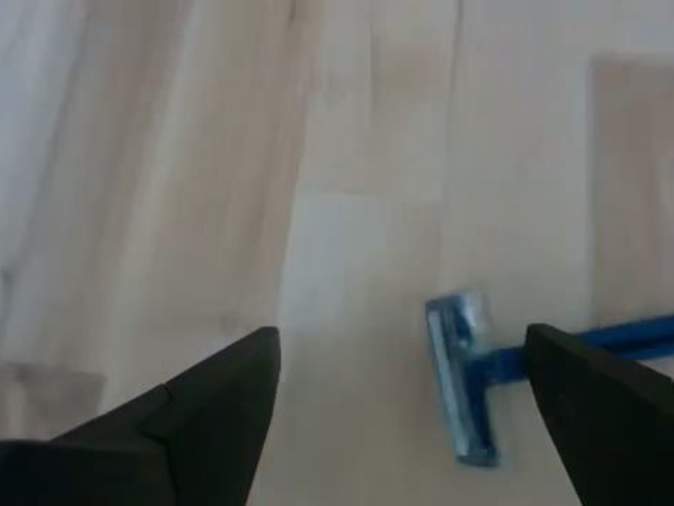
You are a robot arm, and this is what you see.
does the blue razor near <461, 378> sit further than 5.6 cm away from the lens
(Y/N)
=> Y
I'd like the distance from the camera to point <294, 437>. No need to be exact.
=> About 12 cm from the camera.
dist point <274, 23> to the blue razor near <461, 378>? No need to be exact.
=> approx 13 cm
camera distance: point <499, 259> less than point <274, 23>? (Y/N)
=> Y
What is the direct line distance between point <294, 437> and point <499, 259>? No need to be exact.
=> Best guess: 8 cm.
